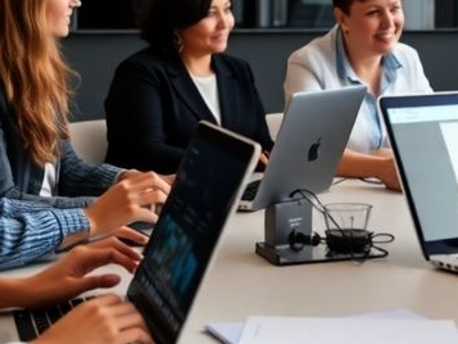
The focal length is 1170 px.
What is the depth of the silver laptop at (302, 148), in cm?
225.6
